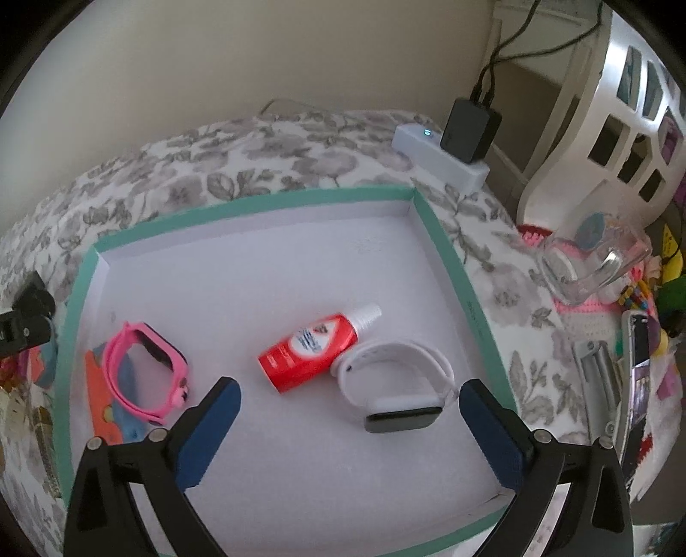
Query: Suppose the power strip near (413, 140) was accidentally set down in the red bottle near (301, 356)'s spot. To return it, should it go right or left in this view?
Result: right
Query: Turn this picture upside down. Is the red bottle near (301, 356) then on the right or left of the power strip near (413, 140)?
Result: right
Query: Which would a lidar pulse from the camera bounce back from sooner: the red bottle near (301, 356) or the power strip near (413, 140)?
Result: the red bottle
